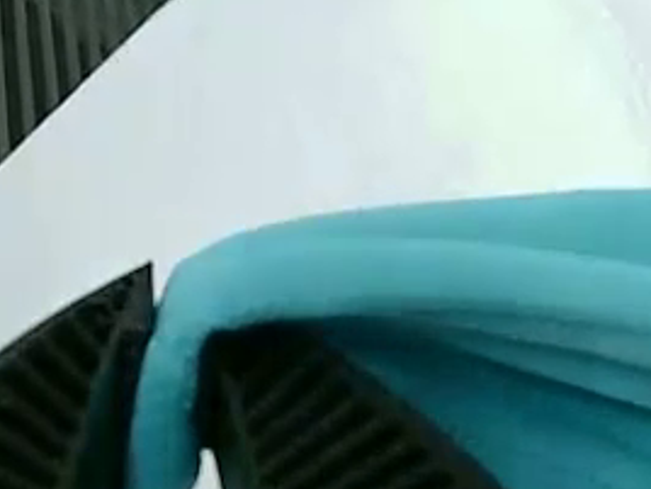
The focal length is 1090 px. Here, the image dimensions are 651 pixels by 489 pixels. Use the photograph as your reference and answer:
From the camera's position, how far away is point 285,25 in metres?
0.439

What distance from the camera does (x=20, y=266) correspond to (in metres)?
0.535

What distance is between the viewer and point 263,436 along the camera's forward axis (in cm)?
10.9

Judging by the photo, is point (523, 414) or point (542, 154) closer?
point (523, 414)

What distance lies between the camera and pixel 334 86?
409mm

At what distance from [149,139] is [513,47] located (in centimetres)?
19.0

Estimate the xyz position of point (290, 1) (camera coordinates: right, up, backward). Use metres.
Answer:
(-0.014, 0.099, -0.441)

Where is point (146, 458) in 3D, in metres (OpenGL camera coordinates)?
(-0.020, -0.024, -0.127)

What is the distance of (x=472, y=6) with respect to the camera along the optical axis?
0.373 m

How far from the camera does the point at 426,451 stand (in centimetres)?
10.5

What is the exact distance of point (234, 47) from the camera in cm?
45.8

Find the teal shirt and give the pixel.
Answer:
(637,312)

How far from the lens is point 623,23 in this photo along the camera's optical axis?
0.331m

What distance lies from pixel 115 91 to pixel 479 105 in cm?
21.8

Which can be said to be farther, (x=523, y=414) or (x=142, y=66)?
(x=142, y=66)

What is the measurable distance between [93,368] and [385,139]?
0.903ft

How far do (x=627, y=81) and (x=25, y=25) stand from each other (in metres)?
0.666
